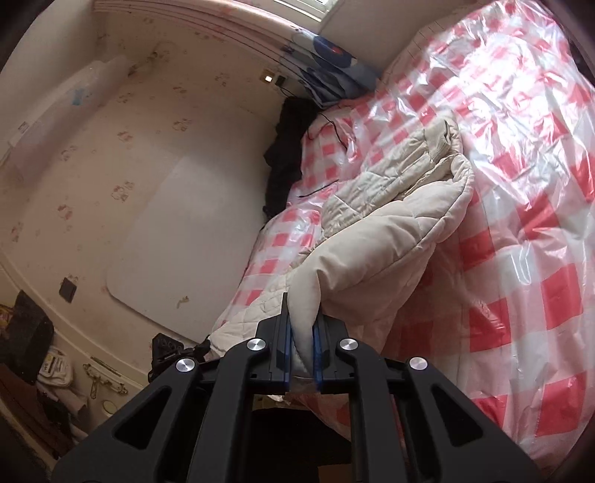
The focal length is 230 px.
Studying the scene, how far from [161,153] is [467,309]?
52.51 inches

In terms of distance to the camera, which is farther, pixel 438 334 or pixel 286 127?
pixel 286 127

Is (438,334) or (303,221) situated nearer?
(438,334)

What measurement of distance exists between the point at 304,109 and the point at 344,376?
1.251m

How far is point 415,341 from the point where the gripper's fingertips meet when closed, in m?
0.219

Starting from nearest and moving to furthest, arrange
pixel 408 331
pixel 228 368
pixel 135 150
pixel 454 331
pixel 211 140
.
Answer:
1. pixel 228 368
2. pixel 454 331
3. pixel 408 331
4. pixel 135 150
5. pixel 211 140

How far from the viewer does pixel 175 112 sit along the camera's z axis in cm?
109.6

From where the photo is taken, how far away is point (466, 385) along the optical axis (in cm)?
15.7

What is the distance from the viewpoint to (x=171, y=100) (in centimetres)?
110.2

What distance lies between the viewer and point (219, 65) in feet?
3.467

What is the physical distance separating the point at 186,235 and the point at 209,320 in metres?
0.392

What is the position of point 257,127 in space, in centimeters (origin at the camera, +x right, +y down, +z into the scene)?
(-24.9, -74.0, 132.4)

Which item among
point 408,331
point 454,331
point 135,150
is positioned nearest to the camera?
point 454,331

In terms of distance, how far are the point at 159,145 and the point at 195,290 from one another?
2.630ft

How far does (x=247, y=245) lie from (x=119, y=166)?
0.818 m

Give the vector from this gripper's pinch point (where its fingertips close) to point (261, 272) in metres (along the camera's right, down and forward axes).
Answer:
(-0.114, 0.060, 0.598)

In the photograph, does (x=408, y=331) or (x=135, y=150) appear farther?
(x=135, y=150)

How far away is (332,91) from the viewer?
0.964 meters

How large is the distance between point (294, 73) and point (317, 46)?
20.1 cm

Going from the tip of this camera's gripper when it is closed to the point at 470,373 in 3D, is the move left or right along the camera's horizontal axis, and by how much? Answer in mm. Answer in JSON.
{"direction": "right", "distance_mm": 187}

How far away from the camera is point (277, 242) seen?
0.789m

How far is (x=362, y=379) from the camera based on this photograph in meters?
0.059

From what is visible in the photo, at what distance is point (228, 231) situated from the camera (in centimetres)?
105.2

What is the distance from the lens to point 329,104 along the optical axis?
3.279 ft

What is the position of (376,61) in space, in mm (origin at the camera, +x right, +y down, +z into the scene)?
(378, -855, 778)

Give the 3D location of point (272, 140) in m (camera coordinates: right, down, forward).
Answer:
(-0.152, -0.639, 1.338)

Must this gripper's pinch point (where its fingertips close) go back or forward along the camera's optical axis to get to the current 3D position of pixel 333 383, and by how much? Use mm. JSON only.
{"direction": "back", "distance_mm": 65}
